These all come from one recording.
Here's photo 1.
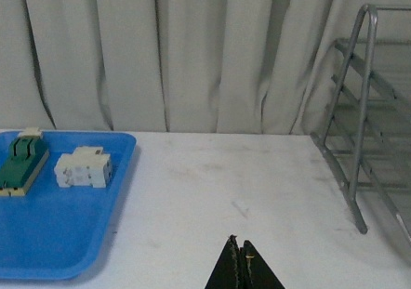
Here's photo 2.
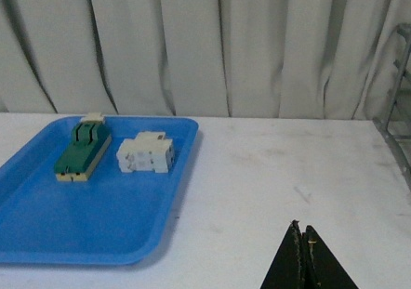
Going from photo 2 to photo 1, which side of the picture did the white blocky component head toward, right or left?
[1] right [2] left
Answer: [2] left
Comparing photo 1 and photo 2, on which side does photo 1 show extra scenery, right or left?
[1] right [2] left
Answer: [1] right
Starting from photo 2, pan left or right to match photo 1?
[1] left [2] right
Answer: [2] right
